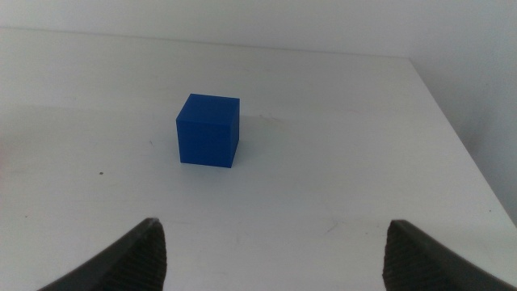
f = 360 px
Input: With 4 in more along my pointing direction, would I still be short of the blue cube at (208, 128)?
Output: Yes
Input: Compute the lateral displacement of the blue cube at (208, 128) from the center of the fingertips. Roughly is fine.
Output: 5 cm left
